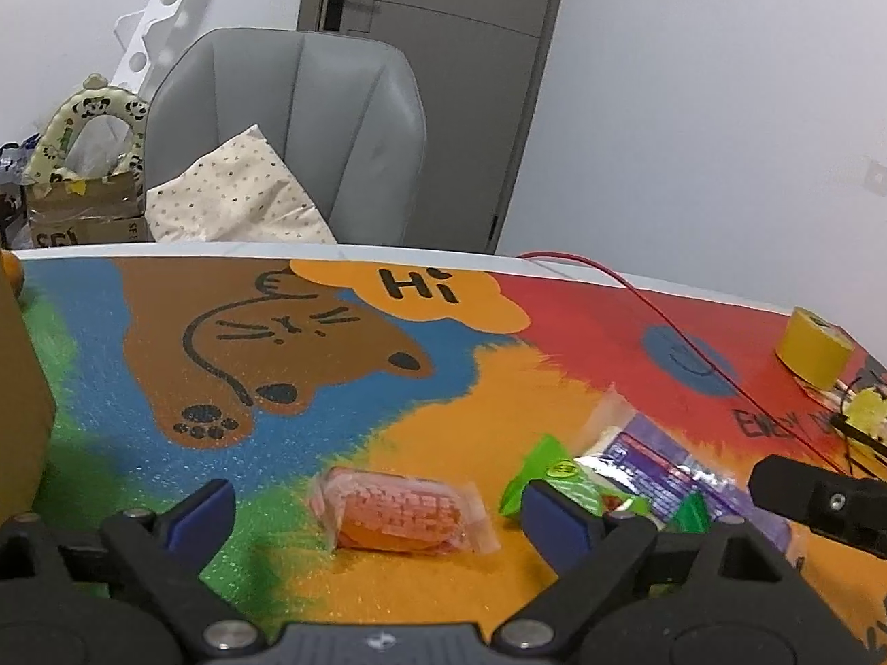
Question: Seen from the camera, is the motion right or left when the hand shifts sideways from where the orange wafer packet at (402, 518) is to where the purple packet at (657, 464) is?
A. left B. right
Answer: B

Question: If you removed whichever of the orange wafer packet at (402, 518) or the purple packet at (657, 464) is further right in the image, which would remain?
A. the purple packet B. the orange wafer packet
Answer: B

